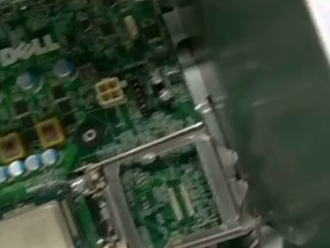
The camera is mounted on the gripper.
(1) Find the distance between the surface at (53, 198) and the camera. Give it in mm.
Solution: 207 mm
(2) How far does the metal-framed socket @ (171, 205) lie from the point of view of this shot, in mm?
Solution: 209 mm
(3) So which is further, the surface at (260, 172) or the cpu @ (30, 245)?
Solution: The cpu @ (30, 245)
